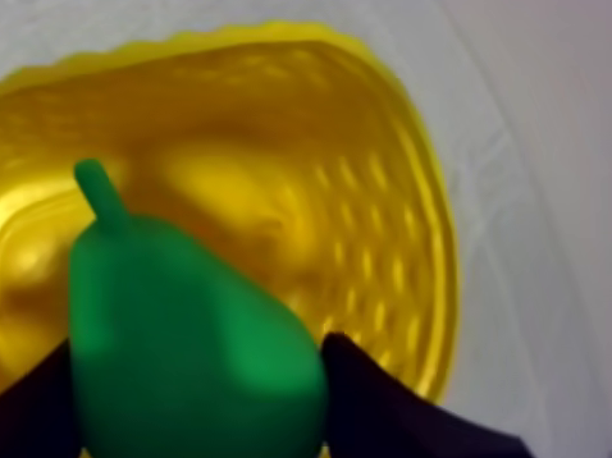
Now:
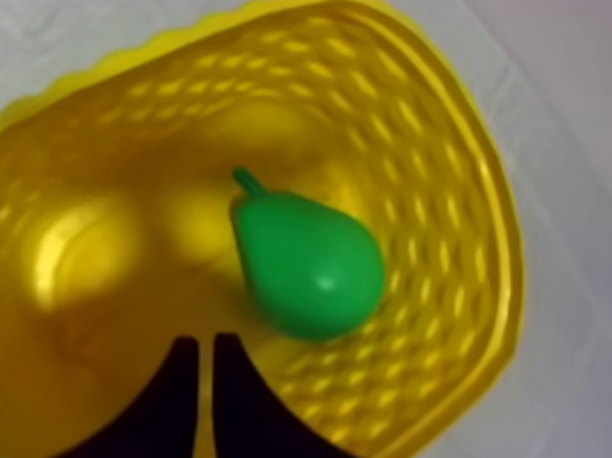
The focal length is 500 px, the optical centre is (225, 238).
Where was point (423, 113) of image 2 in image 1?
[389, 168]
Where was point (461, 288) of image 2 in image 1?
[389, 349]
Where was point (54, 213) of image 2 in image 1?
[8, 182]
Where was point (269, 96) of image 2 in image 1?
[242, 113]
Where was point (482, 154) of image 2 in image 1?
[438, 225]
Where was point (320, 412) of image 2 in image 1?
hidden
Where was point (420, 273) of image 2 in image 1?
[353, 322]
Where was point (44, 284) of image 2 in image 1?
out of view
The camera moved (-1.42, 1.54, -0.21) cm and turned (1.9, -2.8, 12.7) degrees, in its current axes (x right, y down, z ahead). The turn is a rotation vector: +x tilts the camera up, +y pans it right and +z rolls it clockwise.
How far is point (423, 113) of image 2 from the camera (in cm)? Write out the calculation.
In image 1: (389, 168)
Lens distortion: too large to triangulate
Estimated depth ≈ 18.8 cm
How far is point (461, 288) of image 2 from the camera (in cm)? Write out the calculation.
In image 1: (389, 349)
Lens distortion: too large to triangulate
Estimated depth ≈ 21.0 cm
